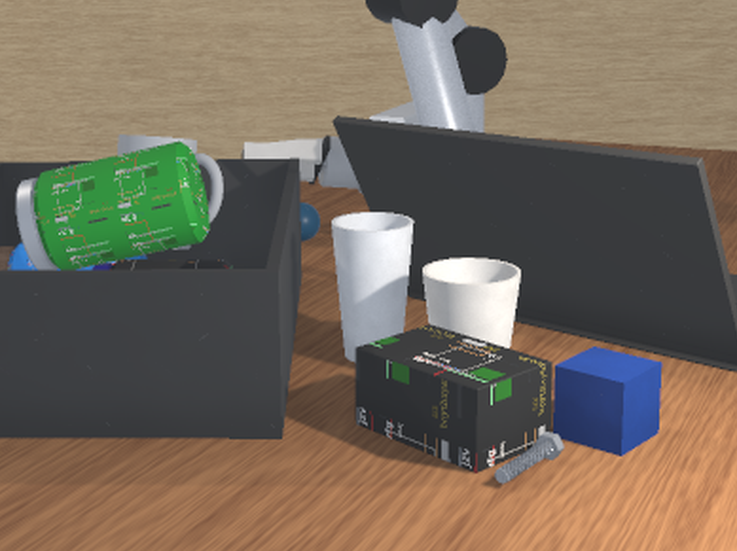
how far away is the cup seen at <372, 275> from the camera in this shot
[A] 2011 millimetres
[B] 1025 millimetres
[B] 1025 millimetres

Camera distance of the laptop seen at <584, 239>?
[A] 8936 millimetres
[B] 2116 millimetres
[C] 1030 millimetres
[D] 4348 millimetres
[C] 1030 millimetres

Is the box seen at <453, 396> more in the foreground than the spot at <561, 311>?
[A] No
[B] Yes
[B] Yes

